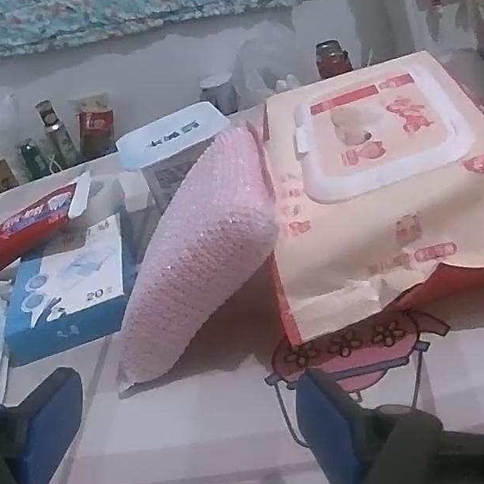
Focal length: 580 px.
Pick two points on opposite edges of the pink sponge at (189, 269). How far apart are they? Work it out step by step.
Real size ≈ 11.1 cm
Edges: (119, 373), (261, 166)
Apparent size = √((261 - 119)² + (373 - 166)²) = 251 px
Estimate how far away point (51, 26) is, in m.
1.68
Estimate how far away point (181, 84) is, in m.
1.78
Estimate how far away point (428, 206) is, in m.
0.23
